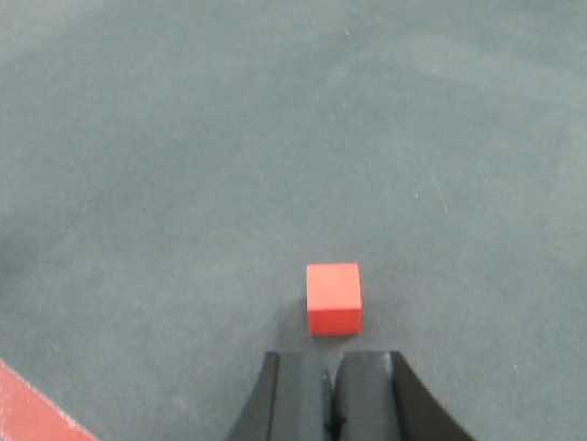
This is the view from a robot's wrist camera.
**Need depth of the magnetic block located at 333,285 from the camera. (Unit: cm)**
Estimated at 34.3 centimeters.

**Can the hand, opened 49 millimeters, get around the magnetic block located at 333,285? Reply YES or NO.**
YES

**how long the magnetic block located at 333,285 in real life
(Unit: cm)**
It's about 4.8 centimeters long.

